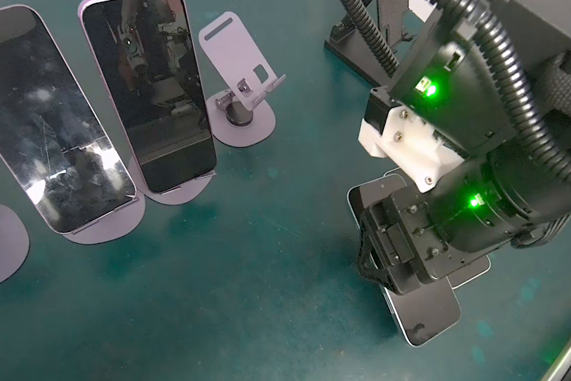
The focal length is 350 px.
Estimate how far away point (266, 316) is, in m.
0.334
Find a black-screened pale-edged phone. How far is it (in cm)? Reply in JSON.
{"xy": [137, 23], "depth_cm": 23.9}
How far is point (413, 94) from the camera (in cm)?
17.0
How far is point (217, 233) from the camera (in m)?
0.358
